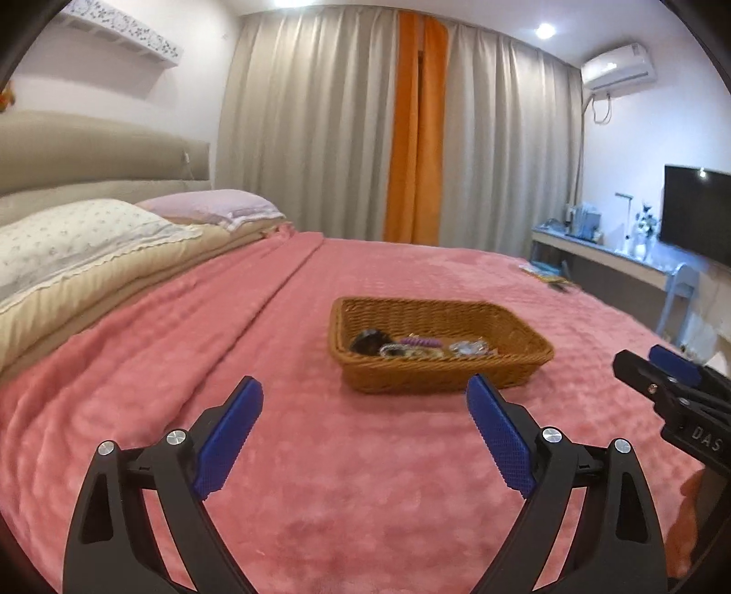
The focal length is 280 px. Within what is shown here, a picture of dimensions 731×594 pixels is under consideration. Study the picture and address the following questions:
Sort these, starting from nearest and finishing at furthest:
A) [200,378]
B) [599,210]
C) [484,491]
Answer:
[484,491], [200,378], [599,210]

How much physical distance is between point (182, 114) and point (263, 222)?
1105 millimetres

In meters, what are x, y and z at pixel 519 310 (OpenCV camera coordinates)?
(0.366, 0.019, 0.596)

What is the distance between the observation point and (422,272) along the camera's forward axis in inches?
35.13

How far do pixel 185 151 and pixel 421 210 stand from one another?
164.4 centimetres

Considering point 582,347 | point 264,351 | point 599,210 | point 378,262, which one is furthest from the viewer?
point 599,210

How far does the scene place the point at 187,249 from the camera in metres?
0.551

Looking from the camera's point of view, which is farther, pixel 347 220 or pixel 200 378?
pixel 347 220

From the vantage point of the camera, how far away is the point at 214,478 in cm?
6.4

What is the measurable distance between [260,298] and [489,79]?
8.022ft

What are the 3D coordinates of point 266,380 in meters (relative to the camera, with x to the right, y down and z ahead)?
(-0.116, 0.092, 0.310)

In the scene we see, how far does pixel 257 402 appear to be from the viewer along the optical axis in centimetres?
10.8

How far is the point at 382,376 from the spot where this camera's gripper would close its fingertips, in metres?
0.165

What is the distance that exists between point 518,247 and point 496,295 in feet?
5.654

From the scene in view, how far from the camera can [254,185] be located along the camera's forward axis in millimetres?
1918

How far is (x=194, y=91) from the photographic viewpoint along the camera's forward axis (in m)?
1.217

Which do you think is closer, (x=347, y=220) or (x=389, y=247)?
(x=389, y=247)

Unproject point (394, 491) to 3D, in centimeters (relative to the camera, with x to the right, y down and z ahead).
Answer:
(2.3, 14.9, 18.6)

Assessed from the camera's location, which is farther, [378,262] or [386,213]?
[386,213]

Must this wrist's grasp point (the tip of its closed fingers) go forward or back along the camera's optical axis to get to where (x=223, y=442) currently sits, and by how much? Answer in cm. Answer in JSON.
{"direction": "back", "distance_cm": 5.6}

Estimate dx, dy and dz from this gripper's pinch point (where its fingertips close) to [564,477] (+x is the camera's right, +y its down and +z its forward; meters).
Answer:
(0.052, 0.010, -0.083)

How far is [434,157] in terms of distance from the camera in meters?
1.854

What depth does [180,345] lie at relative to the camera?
32.9cm

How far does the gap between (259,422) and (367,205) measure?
188.8 cm

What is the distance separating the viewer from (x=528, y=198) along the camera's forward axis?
1.947 m

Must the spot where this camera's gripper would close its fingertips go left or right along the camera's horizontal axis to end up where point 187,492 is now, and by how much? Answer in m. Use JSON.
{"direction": "left", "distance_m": 0.042}

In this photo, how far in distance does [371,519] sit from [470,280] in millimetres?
778
